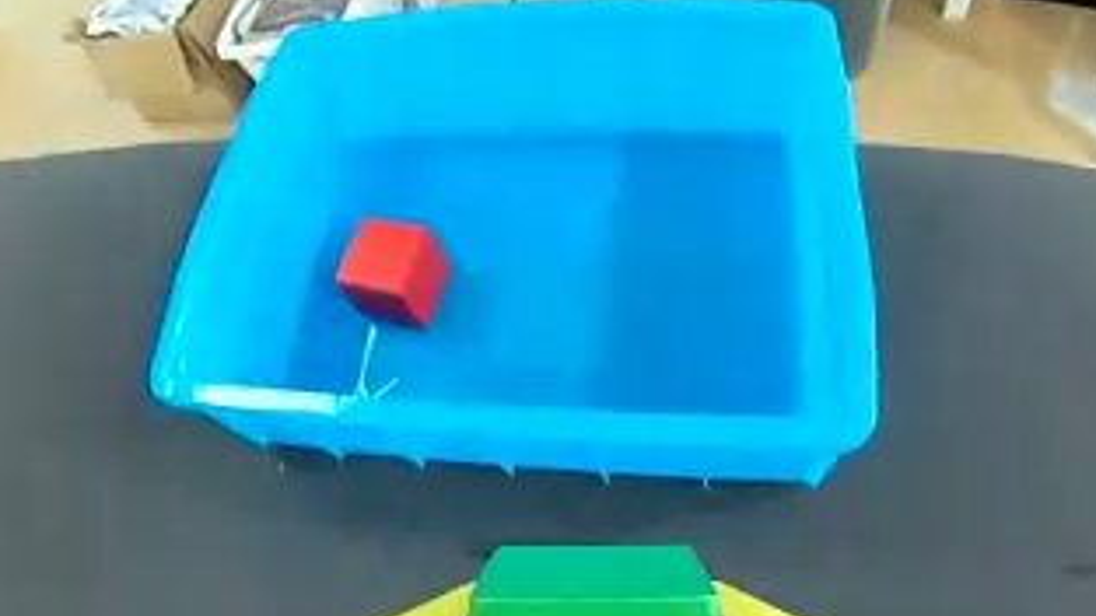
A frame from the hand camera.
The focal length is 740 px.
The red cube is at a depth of 261 mm.
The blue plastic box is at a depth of 303 mm.
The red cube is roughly 38 mm across.
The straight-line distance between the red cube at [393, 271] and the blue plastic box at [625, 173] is 104 mm.
